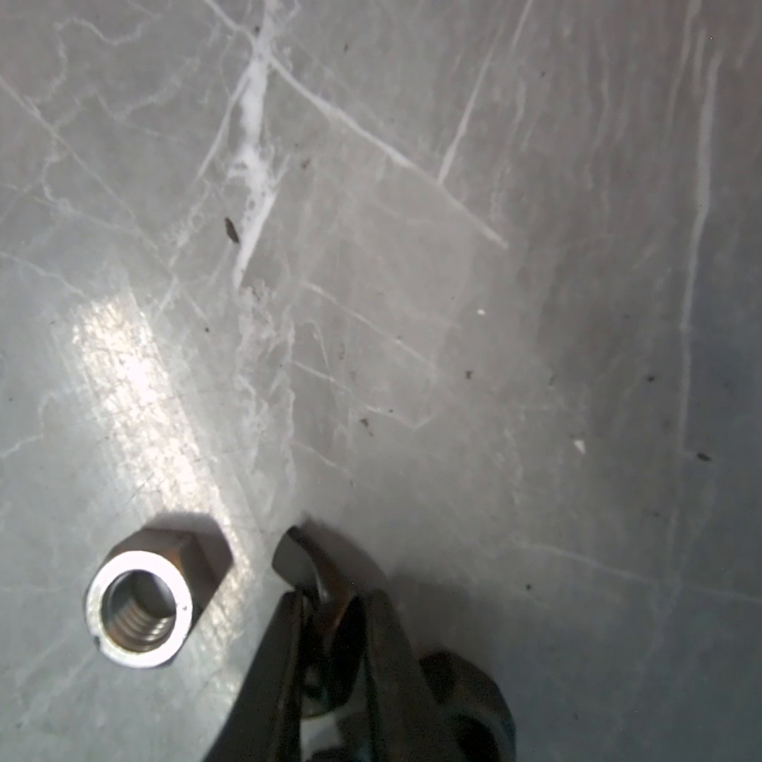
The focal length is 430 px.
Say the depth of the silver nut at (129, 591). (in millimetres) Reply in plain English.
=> The silver nut at (129, 591) sits about 99 mm away.
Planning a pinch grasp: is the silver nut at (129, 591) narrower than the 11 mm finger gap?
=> no
